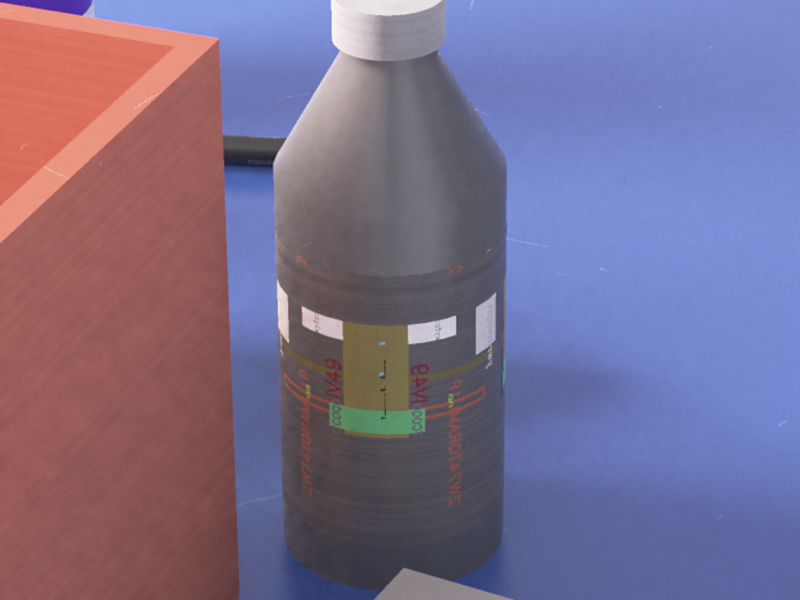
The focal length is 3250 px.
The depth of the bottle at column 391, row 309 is 0.861m.
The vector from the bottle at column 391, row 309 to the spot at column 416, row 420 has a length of 0.036m.
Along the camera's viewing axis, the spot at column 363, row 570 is 0.903m out.
